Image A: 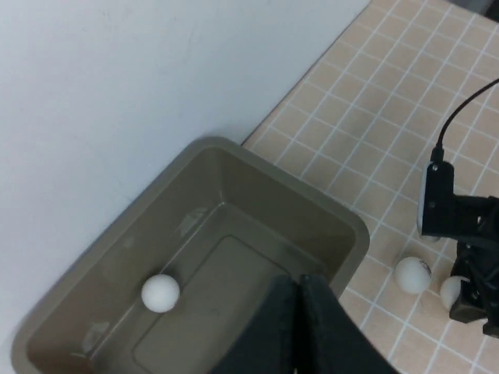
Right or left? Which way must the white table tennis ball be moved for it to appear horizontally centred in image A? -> right
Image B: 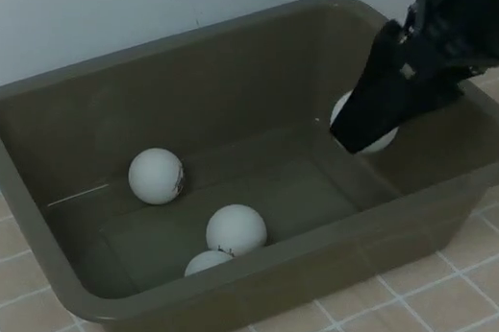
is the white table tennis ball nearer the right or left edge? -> left
